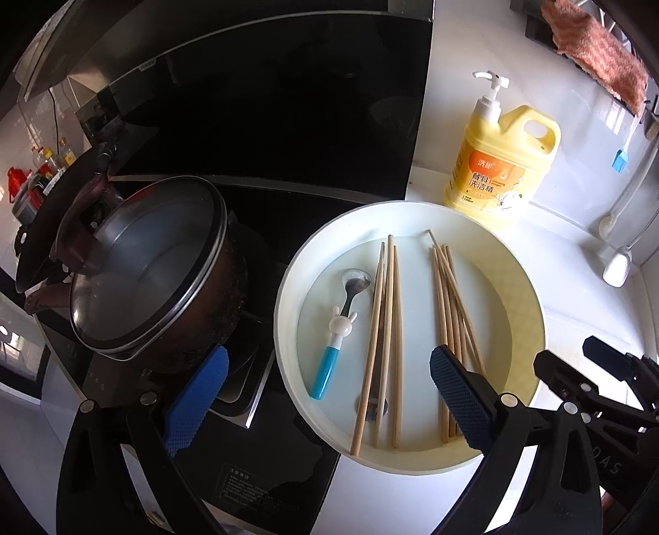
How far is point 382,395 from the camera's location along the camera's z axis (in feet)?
0.734

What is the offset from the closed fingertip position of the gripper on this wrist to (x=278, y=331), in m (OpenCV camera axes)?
(-0.043, 0.013, 0.076)

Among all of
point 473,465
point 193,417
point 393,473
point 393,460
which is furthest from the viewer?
point 473,465

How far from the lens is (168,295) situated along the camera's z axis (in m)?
0.250

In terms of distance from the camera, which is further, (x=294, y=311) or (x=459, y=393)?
(x=294, y=311)

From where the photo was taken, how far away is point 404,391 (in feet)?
0.744

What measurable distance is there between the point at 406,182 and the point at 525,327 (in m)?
0.258

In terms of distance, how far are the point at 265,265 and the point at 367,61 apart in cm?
27.3

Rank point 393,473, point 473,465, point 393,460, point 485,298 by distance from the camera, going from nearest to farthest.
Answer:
1. point 393,473
2. point 393,460
3. point 473,465
4. point 485,298

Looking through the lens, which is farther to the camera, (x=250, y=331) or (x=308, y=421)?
(x=250, y=331)

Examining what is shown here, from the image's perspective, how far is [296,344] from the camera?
25.4cm

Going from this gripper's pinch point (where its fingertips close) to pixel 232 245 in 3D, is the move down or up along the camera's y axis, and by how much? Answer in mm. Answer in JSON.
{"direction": "up", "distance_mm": 61}

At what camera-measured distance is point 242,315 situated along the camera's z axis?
238mm

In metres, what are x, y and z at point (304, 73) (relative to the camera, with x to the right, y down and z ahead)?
(-0.032, -0.252, 0.241)

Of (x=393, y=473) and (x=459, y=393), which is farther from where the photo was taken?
(x=393, y=473)

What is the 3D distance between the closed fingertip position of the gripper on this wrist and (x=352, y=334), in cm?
13.4

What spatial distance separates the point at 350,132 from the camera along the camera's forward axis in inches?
11.92

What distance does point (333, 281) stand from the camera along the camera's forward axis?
293mm

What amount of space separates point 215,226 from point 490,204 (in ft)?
1.169

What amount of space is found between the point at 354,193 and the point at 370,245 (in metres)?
0.120

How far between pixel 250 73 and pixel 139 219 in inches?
9.45

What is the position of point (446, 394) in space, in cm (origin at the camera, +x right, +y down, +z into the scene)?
(4.8, 4.9, 8.7)

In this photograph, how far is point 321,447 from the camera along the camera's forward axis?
8.65 inches

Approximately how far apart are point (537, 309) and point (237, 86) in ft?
1.581

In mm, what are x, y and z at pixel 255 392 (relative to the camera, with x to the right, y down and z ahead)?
(-83, 130, 251)

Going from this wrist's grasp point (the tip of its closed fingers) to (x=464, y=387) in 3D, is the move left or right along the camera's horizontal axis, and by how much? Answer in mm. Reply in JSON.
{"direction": "right", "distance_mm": 48}

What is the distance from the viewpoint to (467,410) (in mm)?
69
